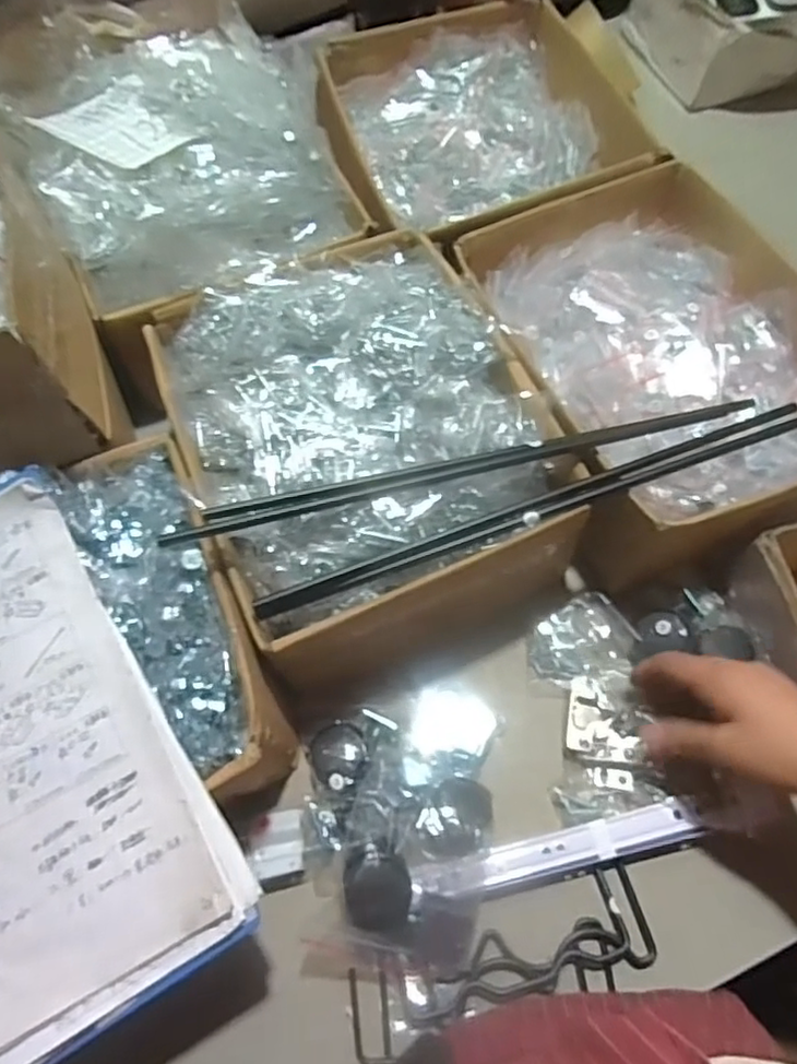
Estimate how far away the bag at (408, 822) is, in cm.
47.1
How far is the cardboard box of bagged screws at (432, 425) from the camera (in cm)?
54.8
